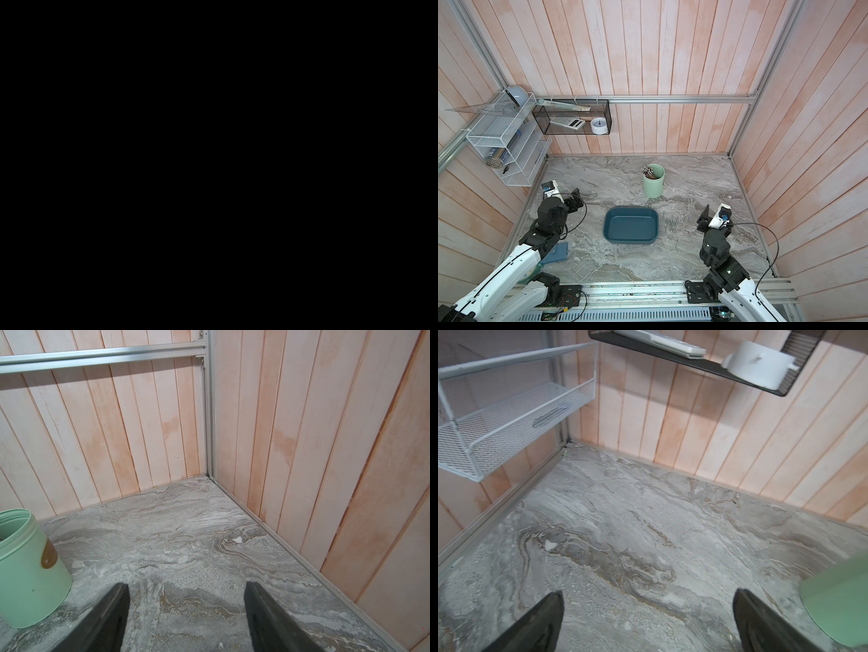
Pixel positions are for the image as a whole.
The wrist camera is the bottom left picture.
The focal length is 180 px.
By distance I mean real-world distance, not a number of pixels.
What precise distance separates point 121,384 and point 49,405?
0.191 meters

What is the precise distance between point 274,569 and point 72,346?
65.1cm

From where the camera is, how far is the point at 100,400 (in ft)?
1.485

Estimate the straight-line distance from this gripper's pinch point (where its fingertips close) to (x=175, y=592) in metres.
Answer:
0.265

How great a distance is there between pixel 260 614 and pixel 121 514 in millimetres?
514

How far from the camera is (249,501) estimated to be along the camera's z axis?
1.857 ft

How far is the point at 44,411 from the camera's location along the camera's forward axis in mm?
401

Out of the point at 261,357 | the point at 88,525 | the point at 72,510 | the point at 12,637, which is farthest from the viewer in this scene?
the point at 72,510

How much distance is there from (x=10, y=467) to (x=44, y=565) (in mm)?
359

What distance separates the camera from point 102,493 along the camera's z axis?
0.548 metres

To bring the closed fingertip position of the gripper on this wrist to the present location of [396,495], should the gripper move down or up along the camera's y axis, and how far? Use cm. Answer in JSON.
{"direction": "up", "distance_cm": 4.4}

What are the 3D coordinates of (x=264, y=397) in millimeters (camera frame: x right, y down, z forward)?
(107, -196, 424)

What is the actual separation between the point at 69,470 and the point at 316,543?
66.2cm

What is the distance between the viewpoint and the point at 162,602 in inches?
12.06

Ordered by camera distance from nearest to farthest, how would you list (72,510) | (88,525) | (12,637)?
(12,637) < (88,525) < (72,510)

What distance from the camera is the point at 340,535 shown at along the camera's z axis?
36.3 cm

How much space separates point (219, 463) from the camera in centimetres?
66.1

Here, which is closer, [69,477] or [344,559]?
[344,559]

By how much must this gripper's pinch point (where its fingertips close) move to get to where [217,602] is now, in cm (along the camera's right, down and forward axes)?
(1.5, 12.7, 21.8)

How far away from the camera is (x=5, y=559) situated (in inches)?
8.13

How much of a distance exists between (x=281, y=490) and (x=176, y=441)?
1.162ft

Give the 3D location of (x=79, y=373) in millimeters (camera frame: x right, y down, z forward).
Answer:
(-344, -279, 409)

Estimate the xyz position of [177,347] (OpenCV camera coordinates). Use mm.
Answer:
(-107, -369, 481)

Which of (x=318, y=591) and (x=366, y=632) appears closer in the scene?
(x=366, y=632)

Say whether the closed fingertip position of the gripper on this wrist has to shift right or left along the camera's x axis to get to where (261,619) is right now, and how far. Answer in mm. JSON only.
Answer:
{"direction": "right", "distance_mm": 33}

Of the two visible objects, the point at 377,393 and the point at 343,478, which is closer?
the point at 377,393

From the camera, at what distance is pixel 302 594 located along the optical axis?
328 mm
